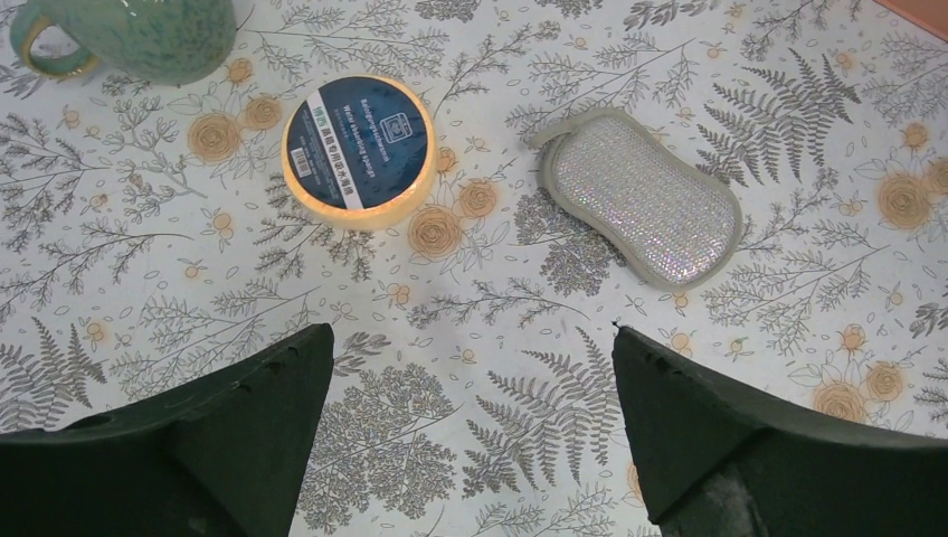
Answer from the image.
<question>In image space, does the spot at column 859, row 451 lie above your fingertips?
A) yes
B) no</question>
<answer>B) no</answer>
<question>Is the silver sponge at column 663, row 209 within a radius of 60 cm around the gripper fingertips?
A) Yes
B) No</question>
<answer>A) Yes</answer>
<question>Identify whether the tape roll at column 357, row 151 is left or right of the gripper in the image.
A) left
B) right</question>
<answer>A) left</answer>
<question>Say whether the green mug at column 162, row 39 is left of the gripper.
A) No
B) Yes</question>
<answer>B) Yes</answer>
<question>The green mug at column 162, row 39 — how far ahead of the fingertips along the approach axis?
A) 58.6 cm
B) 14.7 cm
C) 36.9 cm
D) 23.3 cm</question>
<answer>D) 23.3 cm</answer>
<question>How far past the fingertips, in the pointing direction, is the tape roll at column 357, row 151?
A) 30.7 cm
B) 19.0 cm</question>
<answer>B) 19.0 cm</answer>
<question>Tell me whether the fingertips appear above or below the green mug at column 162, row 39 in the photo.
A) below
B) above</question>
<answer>A) below</answer>
